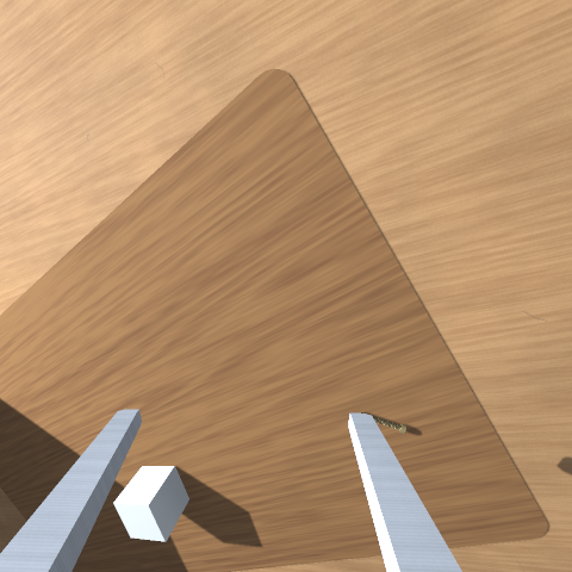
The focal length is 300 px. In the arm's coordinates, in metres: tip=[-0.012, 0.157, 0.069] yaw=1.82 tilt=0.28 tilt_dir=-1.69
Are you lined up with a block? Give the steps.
Block: at (153, 503)
Spot straight below the gripper: (288, 329)
Gap right in the picture: about -0.086 m
Gap up in the picture: about -0.128 m
Picture right, in the arm's axes = (cos(yaw), sin(yaw)) = (cos(1.82), sin(1.82)) = (-0.247, 0.969)
Picture up, in the arm's axes = (-sin(yaw), cos(yaw)) = (-0.969, -0.247)
Move = gap right * picture right + gap up * picture up = -0.086 * (-0.247, 0.969) + (-0.128) * (-0.969, -0.247) = (0.145, -0.052) m
Goal = tip + move = (-0.012, 0.157) + (0.145, -0.052) = (0.133, 0.105) m
Length of the move = sqrt(0.145^2 + (-0.052)^2) = 0.154 m
Lined up (within 0.02 m)? 0.154 >= 0.02, so no
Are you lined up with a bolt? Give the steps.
Bolt: at (391, 424)
Spot straight below the gripper: (288, 329)
Gap right in the picture: about 0.059 m
Gap up in the picture: about -0.048 m
Picture right, in the arm's axes = (cos(yaw), sin(yaw)) = (cos(1.82), sin(1.82)) = (-0.247, 0.969)
Picture up, in the arm's axes = (-sin(yaw), cos(yaw)) = (-0.969, -0.247)
Move = gap right * picture right + gap up * picture up = 0.059 * (-0.247, 0.969) + (-0.048) * (-0.969, -0.247) = (0.032, 0.069) m
Goal = tip + move = (-0.012, 0.157) + (0.032, 0.069) = (0.020, 0.226) m
Length of the move = sqrt(0.032^2 + 0.069^2) = 0.076 m
Lined up (within 0.02 m)? 0.076 >= 0.02, so no
